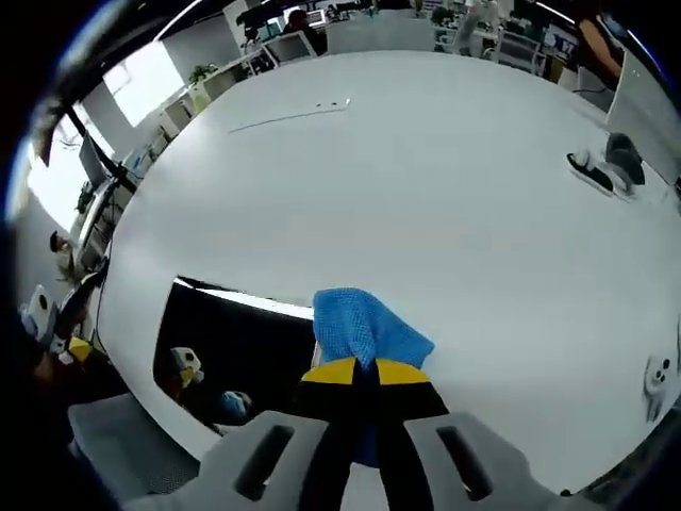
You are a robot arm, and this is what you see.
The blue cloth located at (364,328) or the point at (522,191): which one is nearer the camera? The blue cloth located at (364,328) is the nearer one.
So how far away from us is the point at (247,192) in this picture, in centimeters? Approximately 28.7 cm.
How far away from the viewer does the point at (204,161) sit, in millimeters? 383 mm, roughly.
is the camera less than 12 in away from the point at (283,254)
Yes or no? yes
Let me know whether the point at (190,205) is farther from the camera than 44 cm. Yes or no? no
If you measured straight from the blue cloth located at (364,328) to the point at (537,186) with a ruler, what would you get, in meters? Best guess: 0.292 m.
